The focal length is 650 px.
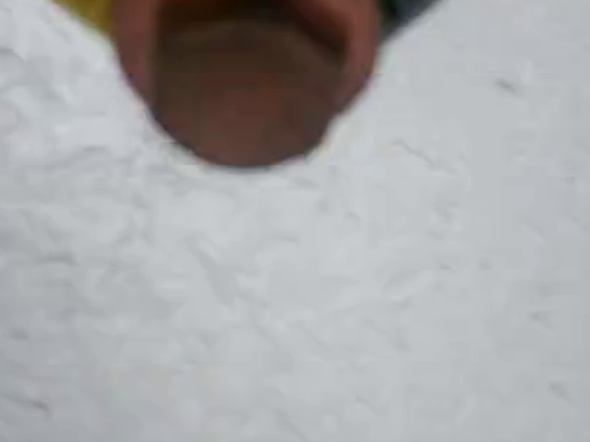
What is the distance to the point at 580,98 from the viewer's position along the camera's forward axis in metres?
0.242

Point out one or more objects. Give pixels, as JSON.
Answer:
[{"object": "copper bolt", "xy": [246, 60]}]

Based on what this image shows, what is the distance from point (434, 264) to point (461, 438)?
7.5 cm

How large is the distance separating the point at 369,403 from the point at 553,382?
0.242 feet

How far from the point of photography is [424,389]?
27.7cm

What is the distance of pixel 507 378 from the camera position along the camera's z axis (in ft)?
0.885

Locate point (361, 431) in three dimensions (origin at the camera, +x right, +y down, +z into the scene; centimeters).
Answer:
(2.8, 9.0, 28.6)

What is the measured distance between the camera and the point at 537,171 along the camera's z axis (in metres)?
0.250

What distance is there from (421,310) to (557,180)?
7.3cm

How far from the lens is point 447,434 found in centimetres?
28.0

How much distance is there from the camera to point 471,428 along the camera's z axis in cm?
27.7

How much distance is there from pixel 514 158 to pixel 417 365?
0.305 feet

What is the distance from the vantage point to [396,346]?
0.275 metres

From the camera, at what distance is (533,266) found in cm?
25.8

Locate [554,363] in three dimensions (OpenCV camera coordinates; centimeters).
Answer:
(10.2, 5.6, 26.5)
